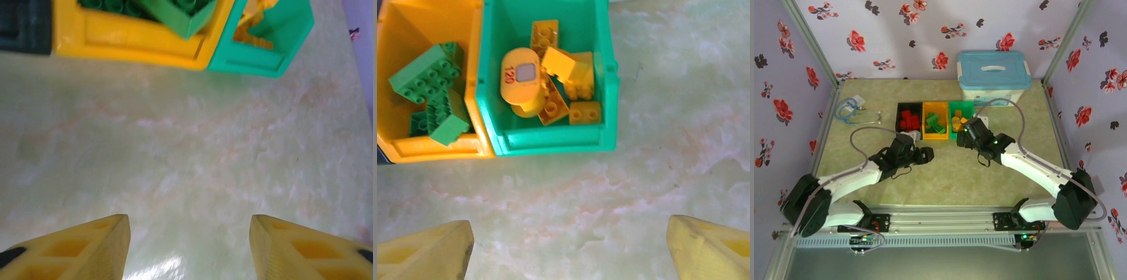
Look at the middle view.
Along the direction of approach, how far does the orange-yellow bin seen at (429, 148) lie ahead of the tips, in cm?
Around 14.1 centimetres forward.

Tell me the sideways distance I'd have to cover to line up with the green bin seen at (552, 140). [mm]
My estimate is 14 millimetres to the left.

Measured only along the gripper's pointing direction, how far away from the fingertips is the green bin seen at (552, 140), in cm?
I'd say 13.0 centimetres.

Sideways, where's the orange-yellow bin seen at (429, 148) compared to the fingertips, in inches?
5.7 inches to the left, more or less.

